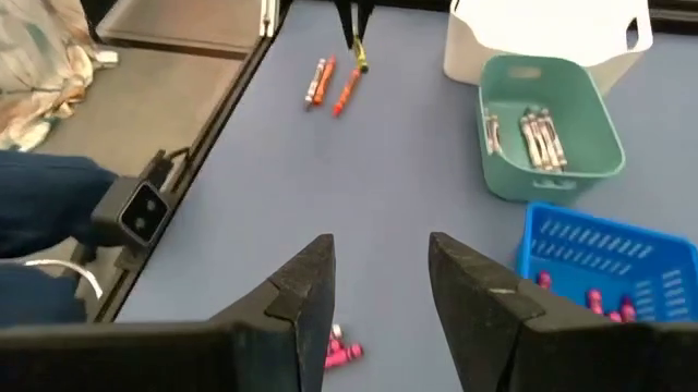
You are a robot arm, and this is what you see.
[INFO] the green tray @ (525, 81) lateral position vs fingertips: right: 18.0cm
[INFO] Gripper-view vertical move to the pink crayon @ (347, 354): down
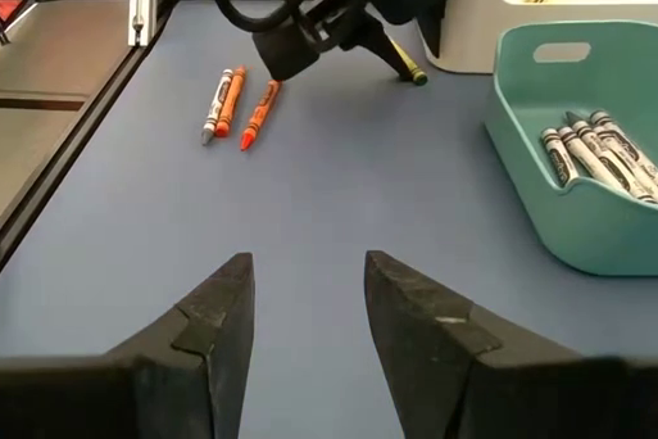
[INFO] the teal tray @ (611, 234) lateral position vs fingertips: right: 13.4cm
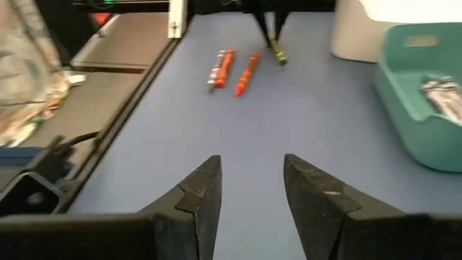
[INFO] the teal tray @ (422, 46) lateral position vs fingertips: right: 20.0cm
